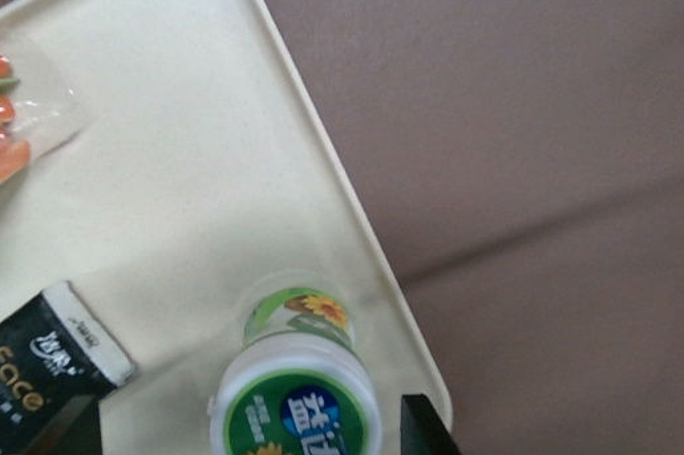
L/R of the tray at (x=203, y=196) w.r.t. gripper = left
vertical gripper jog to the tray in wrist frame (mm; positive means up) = 56
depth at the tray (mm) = 233
